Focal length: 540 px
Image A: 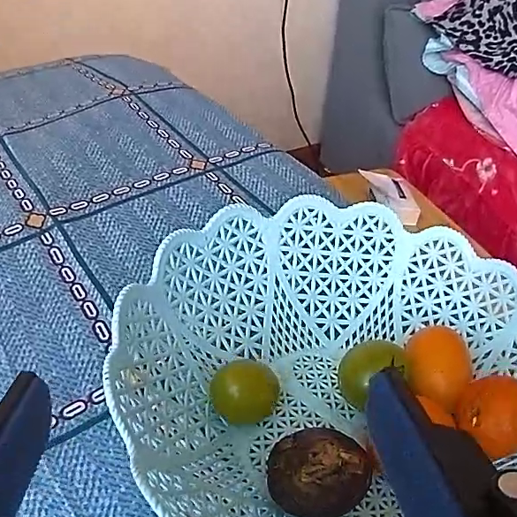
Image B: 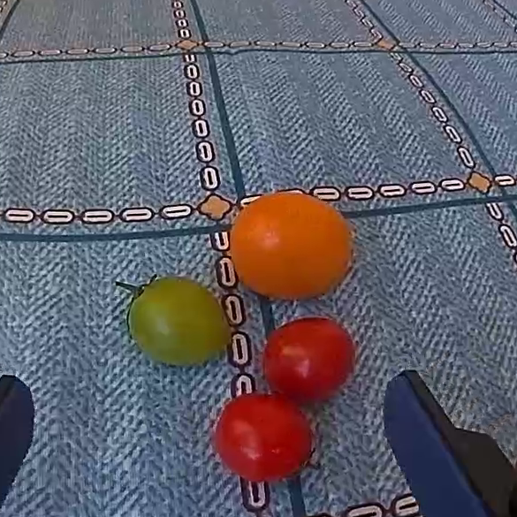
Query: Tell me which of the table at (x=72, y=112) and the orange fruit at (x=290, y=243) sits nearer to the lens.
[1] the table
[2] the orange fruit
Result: [2] the orange fruit
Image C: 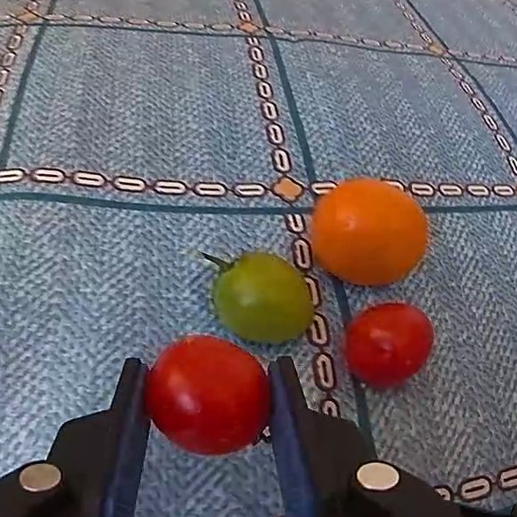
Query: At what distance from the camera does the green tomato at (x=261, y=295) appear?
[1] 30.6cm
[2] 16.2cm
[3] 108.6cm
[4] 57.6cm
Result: [2] 16.2cm
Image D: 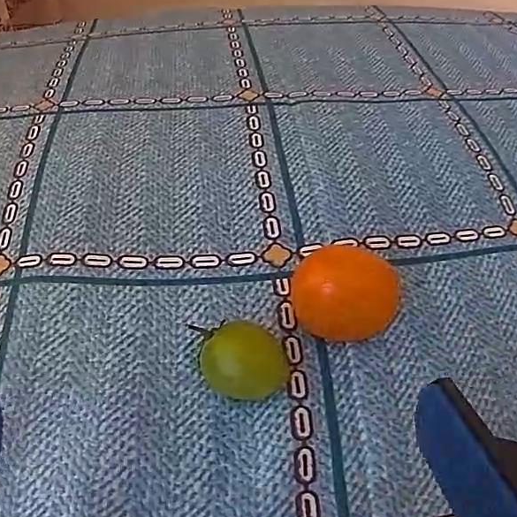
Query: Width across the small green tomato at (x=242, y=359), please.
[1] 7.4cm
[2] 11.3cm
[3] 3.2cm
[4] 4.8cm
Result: [3] 3.2cm
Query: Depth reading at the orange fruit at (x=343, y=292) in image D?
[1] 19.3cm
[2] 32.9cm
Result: [1] 19.3cm
